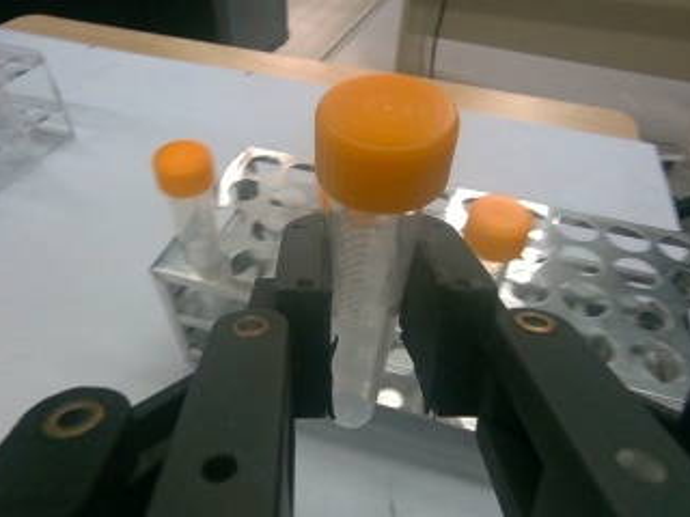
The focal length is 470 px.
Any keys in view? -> no
